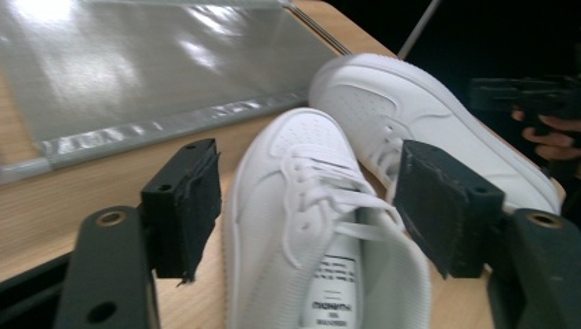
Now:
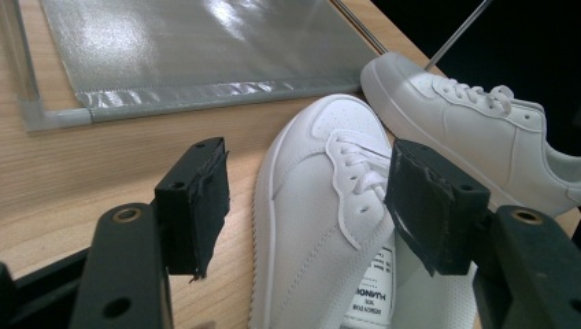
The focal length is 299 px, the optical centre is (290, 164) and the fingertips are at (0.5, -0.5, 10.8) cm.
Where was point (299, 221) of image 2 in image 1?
[258, 242]
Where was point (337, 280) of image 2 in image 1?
[282, 301]
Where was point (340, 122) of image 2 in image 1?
[299, 137]
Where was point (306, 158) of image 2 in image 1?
[264, 178]
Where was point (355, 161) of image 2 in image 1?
[306, 176]
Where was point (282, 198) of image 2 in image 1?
[244, 220]
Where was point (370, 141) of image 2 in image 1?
[329, 153]
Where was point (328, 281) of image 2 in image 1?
[274, 303]
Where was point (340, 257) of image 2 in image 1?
[283, 277]
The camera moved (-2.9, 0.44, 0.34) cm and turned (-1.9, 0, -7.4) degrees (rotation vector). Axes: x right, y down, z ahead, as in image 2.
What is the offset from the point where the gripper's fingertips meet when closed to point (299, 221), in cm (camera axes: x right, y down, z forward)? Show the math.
Same point in image 1: (258, 242)
Lens distortion: small
Without the rotation = (258, 242) rotated by (1.9, 0, 7.4) degrees = (249, 227)
Shift in x = 249 - 299 = -50 px
Pixels from centre = 249 - 290 = -41 px
Depth = (focal length · move right - pixels from centre · move ahead) / shift = (299 · (-2.9) - (-41) · 0.34) / (-50) = (-867.1 - (-13.94)) / (-50) = -853.16 / (-50) = 17.1 cm
Right of the camera = (x - centre x) · depth / focal length = (299 - 290) · 17.1 / 299 = 0.5 cm
Down from the camera = (y - centre y) · depth / focal length = (221 - 164) · 17.1 / 299 = 3.3 cm
Offset = (right, down, depth) - fingertips = (0.5, 3.3, 17.1) - (0.5, -0.5, 10.8) = (0.0, 3.8, 6.3) cm
Between the fingers? no
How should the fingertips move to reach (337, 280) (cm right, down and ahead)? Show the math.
Same point in image 1: (282, 301)
Lens distortion: small
Without the rotation = (282, 301) rotated by (1.9, 0, 7.4) degrees = (265, 287)
Shift in x = 265 - 337 = -72 px
Pixels from centre = 265 - 290 = -25 px
Depth = (focal length · move right - pixels from centre · move ahead) / shift = (299 · (-2.9) - (-25) · 0.34) / (-72) = (-867.1 - (-8.5)) / (-72) = -858.6 / (-72) = 11.9 cm
Right of the camera = (x - centre x) · depth / focal length = (337 - 290) · 11.9 / 299 = 1.9 cm
Down from the camera = (y - centre y) · depth / focal length = (280 - 164) · 11.9 / 299 = 4.6 cm
Offset = (right, down, depth) - fingertips = (1.9, 4.6, 11.9) - (0.5, -0.5, 10.8) = (1.4, 5.1, 1.1) cm
Between the fingers? no
